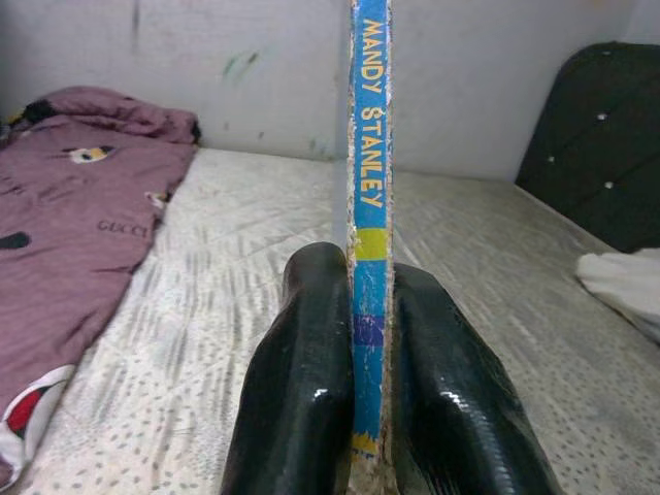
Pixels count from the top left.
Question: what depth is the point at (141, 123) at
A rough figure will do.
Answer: 127 cm

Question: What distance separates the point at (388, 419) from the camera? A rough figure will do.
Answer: 6 cm

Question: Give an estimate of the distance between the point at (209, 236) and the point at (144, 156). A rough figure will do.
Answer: 42 cm

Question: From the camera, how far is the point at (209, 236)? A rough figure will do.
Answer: 89 cm

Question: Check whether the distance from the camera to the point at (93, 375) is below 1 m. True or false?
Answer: true

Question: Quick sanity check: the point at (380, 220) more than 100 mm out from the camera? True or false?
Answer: false

